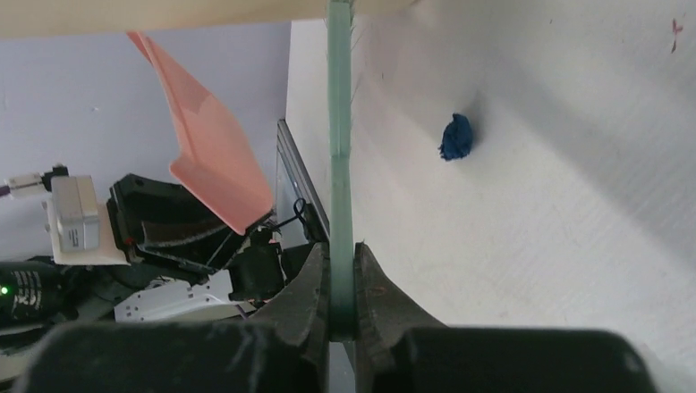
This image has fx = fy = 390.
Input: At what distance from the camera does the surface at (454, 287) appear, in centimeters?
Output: 31 cm
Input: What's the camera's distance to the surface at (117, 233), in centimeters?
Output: 30 cm
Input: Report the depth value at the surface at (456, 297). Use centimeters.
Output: 31 cm
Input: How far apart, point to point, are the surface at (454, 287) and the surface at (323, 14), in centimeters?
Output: 23 cm
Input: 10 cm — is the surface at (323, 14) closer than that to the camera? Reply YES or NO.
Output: NO
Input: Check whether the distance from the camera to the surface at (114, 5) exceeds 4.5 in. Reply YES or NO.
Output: YES
